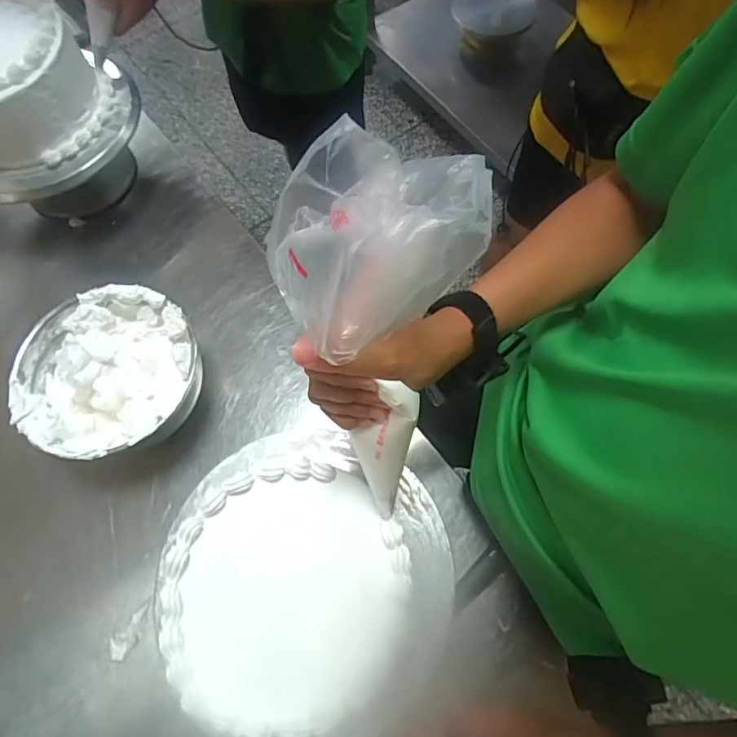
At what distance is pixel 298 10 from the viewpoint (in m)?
0.760

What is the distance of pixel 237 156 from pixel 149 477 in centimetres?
135.2

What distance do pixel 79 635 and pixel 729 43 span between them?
0.825 meters

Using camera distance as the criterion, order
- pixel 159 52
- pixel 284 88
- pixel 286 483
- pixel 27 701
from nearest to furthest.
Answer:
pixel 286 483, pixel 27 701, pixel 284 88, pixel 159 52

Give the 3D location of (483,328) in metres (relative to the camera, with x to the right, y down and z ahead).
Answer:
(0.086, -0.032, 0.373)

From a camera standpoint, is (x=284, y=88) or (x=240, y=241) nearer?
(x=240, y=241)

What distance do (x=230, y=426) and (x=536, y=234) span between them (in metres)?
0.473

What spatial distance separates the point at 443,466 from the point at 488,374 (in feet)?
0.853

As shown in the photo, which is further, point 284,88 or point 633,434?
point 284,88

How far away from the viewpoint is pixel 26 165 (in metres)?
0.642

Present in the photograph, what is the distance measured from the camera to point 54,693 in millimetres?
615

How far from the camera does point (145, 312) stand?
63.8 centimetres

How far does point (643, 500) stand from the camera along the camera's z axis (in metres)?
0.317

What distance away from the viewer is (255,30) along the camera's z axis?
0.770 metres

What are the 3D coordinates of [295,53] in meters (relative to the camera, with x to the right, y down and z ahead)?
(-0.127, -0.552, 0.824)

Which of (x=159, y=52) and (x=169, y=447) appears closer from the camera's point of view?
(x=169, y=447)

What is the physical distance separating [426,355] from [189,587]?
273 mm

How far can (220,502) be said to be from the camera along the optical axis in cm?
44.3

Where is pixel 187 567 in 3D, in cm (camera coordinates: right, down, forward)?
(-14.7, 15.8, 43.2)

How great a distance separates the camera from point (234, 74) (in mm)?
946

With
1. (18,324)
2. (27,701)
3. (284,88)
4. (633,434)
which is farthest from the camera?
(284,88)

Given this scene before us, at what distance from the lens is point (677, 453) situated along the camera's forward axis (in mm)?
292

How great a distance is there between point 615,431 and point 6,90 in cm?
71.9
